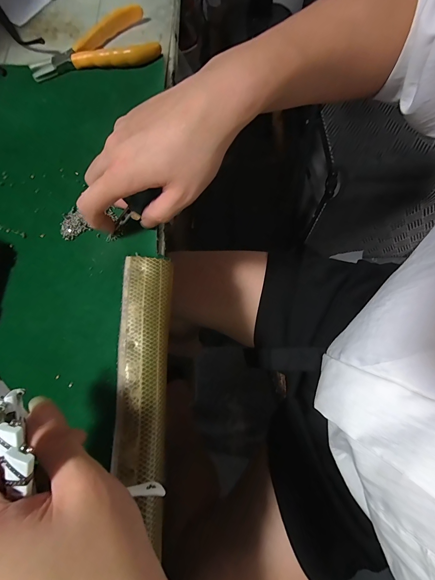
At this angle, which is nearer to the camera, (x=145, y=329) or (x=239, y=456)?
(x=145, y=329)

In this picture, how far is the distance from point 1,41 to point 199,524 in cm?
92.6

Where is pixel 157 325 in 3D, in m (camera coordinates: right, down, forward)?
(-0.051, 0.030, 0.237)

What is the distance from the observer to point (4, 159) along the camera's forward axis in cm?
27.8

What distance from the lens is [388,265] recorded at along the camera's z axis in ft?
1.367

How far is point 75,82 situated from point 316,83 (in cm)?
26.5

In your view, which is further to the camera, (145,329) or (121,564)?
(145,329)

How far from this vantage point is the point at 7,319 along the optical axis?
0.790 feet

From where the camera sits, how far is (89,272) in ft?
0.809

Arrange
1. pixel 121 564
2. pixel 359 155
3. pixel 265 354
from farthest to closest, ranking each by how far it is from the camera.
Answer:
pixel 359 155 > pixel 265 354 > pixel 121 564

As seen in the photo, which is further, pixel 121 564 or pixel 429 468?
pixel 429 468

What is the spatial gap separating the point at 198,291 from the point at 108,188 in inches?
8.97

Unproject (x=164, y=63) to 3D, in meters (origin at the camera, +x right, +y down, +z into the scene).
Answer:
(-0.060, -0.256, 0.309)

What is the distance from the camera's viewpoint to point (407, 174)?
29.79 inches

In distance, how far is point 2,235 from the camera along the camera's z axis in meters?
0.258

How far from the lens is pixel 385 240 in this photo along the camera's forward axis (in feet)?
3.267

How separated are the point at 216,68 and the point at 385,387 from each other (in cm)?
23.6

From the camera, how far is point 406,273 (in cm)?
19.1

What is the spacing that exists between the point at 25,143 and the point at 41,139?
1.7 cm

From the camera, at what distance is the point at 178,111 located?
0.176 meters

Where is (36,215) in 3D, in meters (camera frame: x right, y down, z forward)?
(-0.173, -0.071, 0.264)

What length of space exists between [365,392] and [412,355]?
42 millimetres

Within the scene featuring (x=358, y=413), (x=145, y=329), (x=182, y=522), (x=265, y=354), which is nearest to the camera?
(x=358, y=413)
